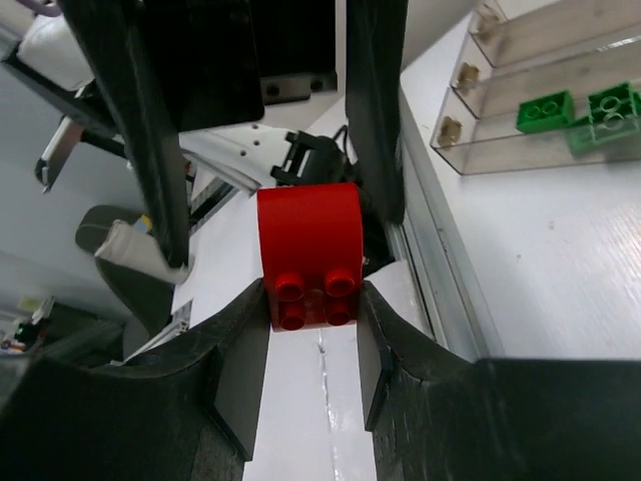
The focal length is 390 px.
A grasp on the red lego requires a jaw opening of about 3cm.
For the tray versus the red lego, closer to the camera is the red lego.
